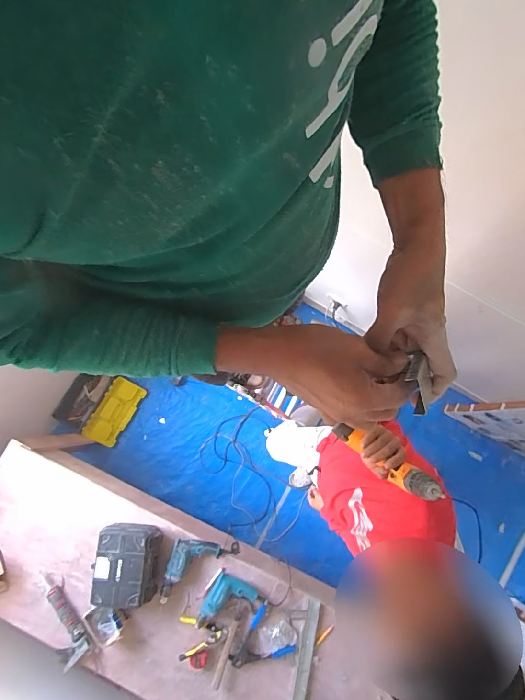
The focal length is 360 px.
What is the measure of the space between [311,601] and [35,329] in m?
1.52

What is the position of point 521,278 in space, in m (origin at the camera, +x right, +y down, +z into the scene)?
(1.108, -0.307, 1.563)

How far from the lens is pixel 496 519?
2.06m

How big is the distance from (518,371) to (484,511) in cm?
103.6

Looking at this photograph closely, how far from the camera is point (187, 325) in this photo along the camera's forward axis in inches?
13.33

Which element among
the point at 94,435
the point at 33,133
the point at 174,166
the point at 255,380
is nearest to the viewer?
the point at 33,133

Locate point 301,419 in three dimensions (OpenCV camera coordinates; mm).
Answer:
(185, 335, 1756)

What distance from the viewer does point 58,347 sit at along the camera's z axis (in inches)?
12.50

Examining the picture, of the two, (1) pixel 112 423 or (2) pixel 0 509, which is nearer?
(2) pixel 0 509

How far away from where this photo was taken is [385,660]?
2.173 feet

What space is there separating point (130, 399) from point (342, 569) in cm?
147.7

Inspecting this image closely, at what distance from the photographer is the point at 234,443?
216.4cm

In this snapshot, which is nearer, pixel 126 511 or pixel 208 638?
pixel 208 638

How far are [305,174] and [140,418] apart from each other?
82.74 inches

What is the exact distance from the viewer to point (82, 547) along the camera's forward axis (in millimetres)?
1451

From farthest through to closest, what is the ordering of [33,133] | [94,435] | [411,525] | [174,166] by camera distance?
[94,435] > [411,525] > [174,166] > [33,133]

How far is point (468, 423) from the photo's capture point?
6.747 feet

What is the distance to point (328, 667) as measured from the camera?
134.4 centimetres

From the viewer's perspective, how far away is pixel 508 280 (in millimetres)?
1606

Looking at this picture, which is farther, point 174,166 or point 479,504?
point 479,504

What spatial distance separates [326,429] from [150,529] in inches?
31.26

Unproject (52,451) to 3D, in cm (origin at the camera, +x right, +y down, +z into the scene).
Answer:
(-92.7, 45.0, 161.4)

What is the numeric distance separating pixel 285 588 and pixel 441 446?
132.0 cm
